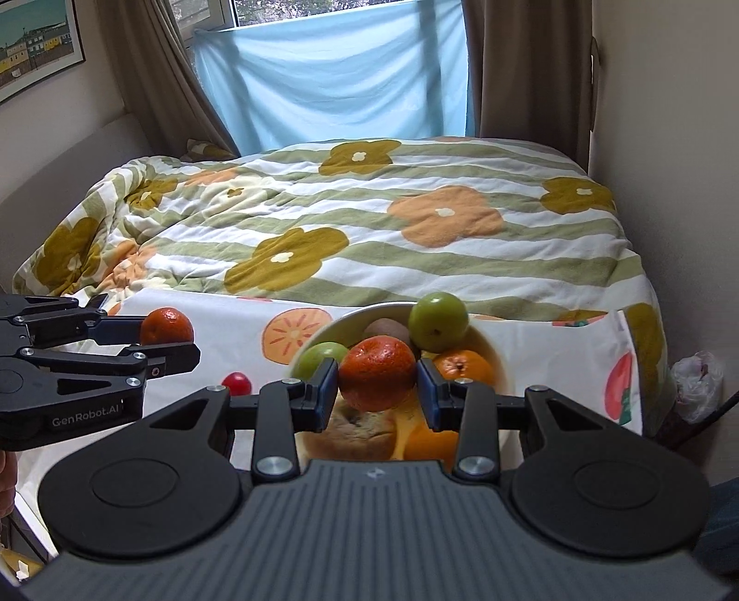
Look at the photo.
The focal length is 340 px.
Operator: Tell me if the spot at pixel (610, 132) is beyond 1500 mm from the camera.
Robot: no
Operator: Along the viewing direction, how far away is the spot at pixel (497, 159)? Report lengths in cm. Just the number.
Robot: 101.2
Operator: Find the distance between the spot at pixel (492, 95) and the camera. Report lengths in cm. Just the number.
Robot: 114.7
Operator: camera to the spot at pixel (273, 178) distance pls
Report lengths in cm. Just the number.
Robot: 114.9
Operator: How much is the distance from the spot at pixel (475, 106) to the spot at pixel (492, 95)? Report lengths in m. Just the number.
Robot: 0.125
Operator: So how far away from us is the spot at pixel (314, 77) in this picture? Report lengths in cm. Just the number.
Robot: 135.4
